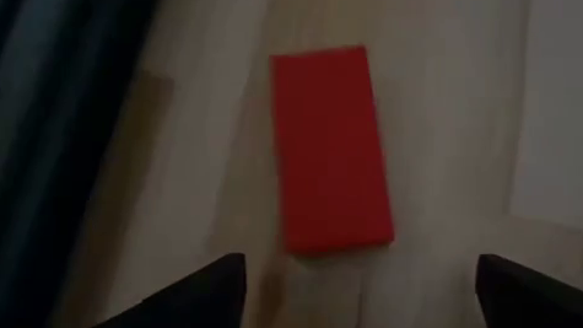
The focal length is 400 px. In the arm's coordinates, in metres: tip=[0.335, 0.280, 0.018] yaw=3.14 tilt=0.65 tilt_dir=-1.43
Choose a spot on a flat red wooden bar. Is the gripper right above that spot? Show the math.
Flat red wooden bar: pixel (330, 148)
Going straight down, the gripper lands at: (368, 279)
Gap right in the image ≈ -0.009 m
Gap up in the image ≈ 0.036 m
Image right, in the arm's axes = (cos(yaw), sin(yaw)) = (cos(3.14), sin(3.14)) = (-1.000, 0.002)
Image up, in the arm's axes = (-sin(yaw), cos(yaw)) = (-0.002, -1.000)
Move = gap right × image right + gap up × image up = -0.009 × (-1.000, 0.002) + 0.036 × (-0.002, -1.000) = (0.009, -0.036) m
Goal = tip + move = (0.335, 0.280) + (0.009, -0.036) = (0.344, 0.244) m
Distance to move = √(0.009² + (-0.036)²) = 0.037 m
Lined up (within 0.02 m)? 0.037 ≥ 0.02, so no
